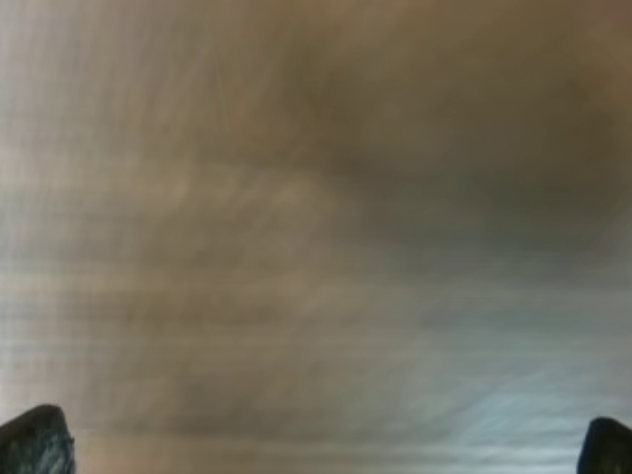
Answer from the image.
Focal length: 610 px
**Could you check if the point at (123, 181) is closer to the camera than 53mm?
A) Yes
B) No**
B)

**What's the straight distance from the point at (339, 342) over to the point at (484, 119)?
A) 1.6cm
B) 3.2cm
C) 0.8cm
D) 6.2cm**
D)

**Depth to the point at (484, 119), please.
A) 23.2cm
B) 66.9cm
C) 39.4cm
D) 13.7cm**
D)

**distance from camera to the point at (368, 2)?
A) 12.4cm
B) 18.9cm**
A)

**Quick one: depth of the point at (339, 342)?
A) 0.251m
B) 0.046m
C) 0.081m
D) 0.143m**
D)

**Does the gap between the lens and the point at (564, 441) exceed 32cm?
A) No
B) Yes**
A)

